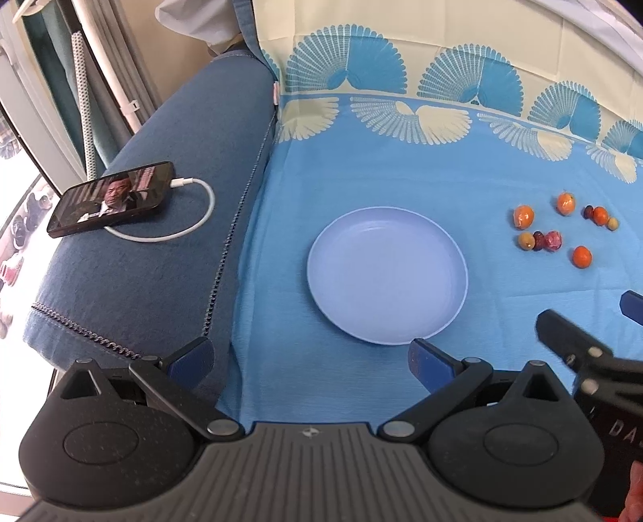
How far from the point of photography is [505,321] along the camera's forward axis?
12.44 inches

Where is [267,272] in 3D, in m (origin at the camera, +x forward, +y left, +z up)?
(0.385, 0.060, -0.006)

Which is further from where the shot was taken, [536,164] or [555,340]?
[536,164]

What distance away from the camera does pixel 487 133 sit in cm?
52.4

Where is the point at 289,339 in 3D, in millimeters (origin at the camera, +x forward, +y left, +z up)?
(334, 27, -82)

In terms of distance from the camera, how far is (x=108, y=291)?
22.1 centimetres

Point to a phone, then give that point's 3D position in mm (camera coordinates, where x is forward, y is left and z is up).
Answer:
[111, 198], at (257, 213, 73)

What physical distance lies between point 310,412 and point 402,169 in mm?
412

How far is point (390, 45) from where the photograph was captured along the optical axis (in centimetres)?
48.5

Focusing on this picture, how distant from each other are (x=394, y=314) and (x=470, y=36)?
61.0 cm

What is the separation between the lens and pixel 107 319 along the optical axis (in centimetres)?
21.0

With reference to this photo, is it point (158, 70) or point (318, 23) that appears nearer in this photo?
point (318, 23)

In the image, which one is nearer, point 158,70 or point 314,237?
point 314,237

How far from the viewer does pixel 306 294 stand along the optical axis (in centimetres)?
36.5

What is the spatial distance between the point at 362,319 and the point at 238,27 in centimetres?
68.1

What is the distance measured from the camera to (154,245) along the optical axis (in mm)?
257

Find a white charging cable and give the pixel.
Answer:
[212, 201]

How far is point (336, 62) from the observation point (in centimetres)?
52.5

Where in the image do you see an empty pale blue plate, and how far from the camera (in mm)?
(386, 277), 367 mm

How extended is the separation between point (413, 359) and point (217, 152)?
352 millimetres
